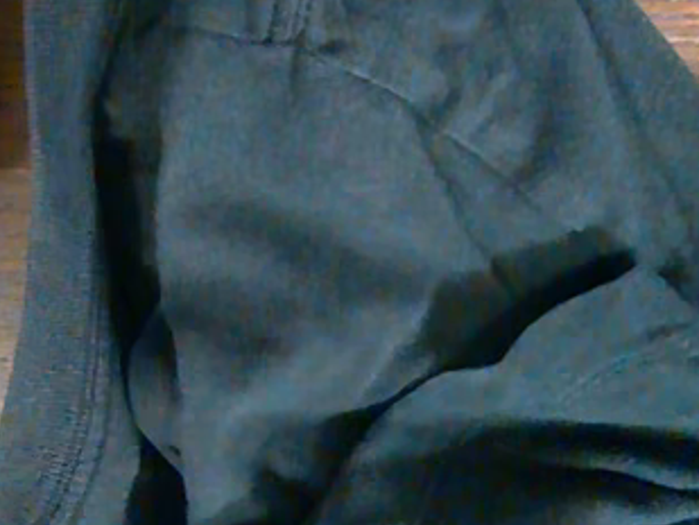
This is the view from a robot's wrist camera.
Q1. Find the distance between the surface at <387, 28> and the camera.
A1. 6.1 in

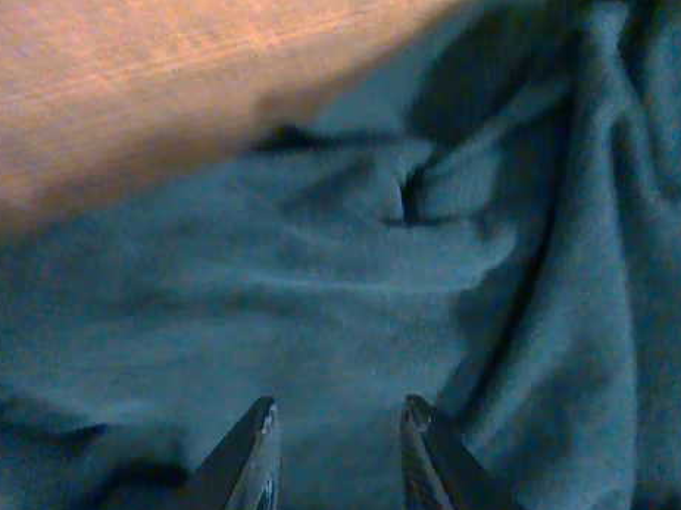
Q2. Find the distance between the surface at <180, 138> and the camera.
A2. 6.3 in

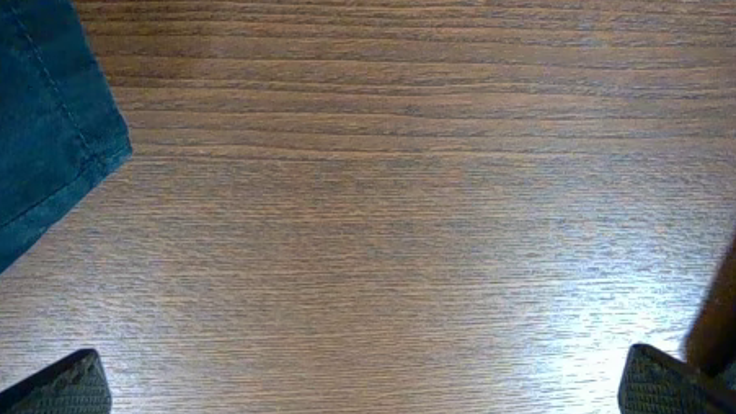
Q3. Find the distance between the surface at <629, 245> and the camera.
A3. 8.1 in

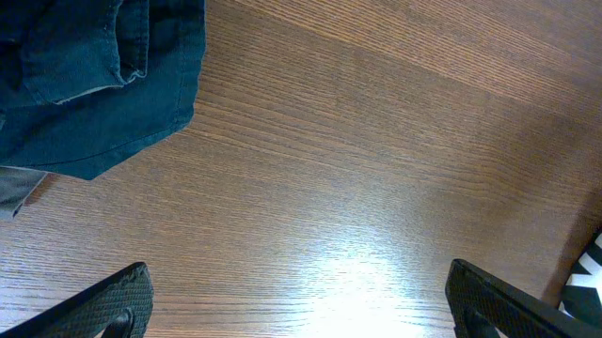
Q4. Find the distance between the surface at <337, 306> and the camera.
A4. 12.4 in

